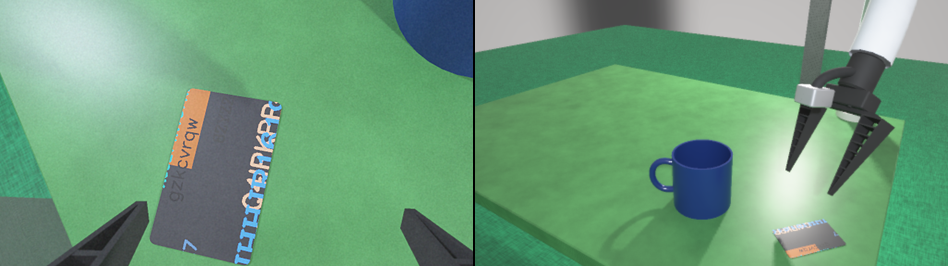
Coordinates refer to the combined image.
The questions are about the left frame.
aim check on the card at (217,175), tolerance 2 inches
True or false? true
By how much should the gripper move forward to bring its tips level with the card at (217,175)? 0.065 meters
